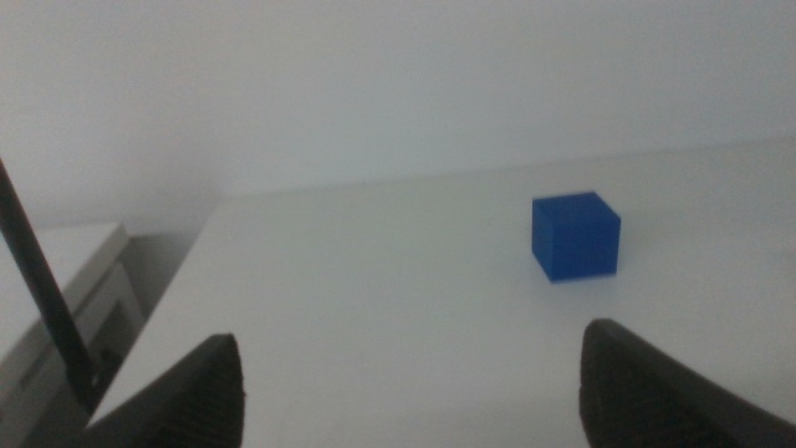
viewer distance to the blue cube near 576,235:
42.1 cm
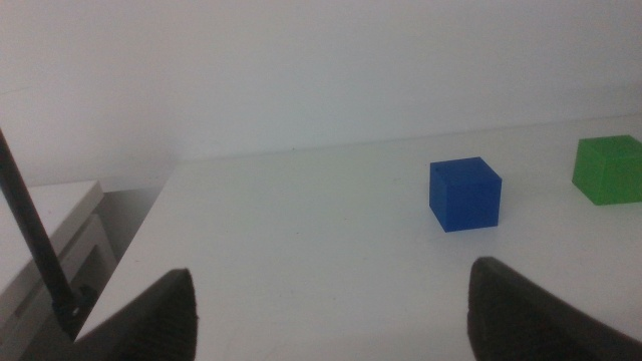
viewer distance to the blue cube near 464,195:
42.0 cm
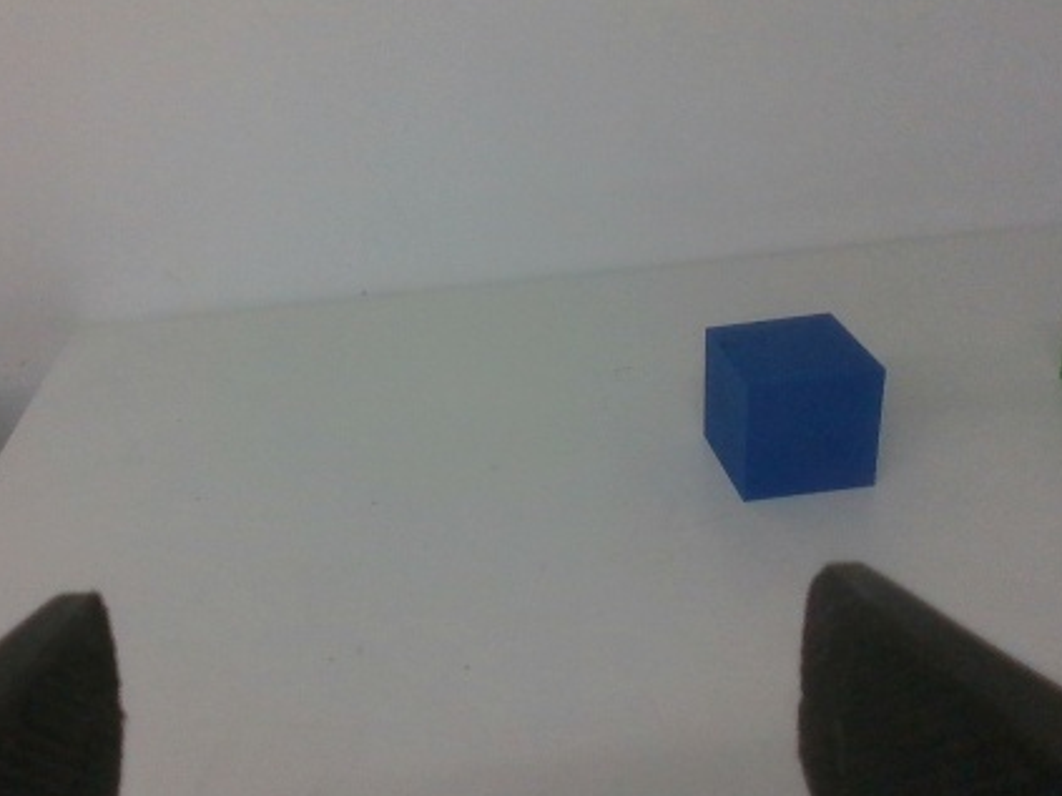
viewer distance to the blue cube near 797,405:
42.1 cm
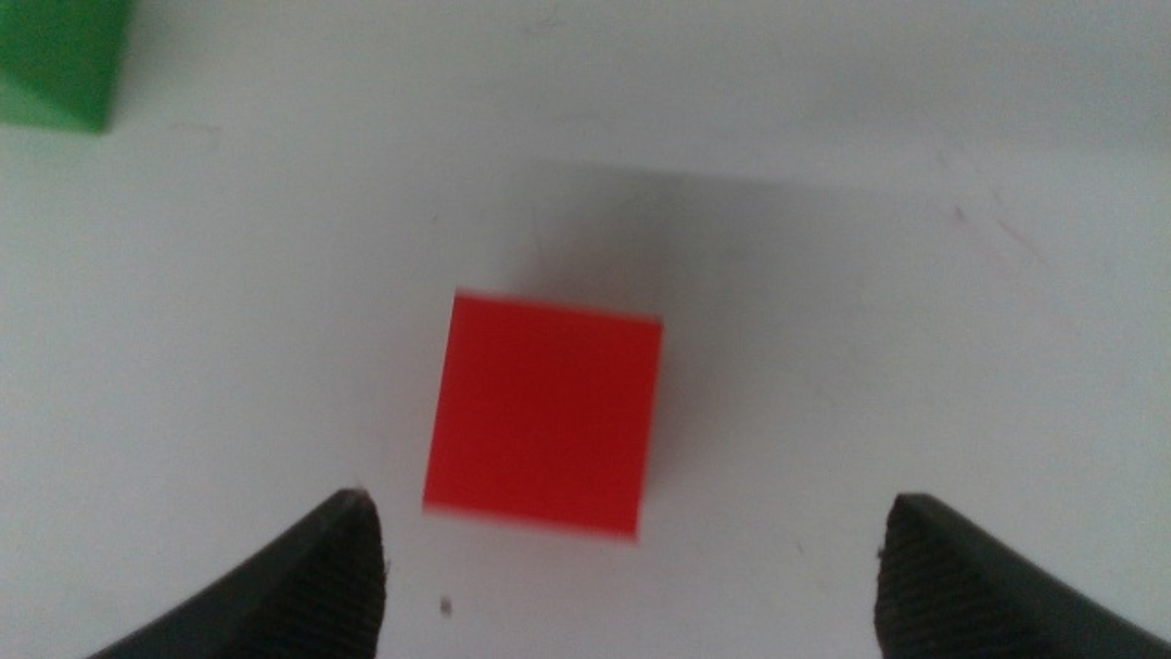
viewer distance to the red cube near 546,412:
18.9 cm
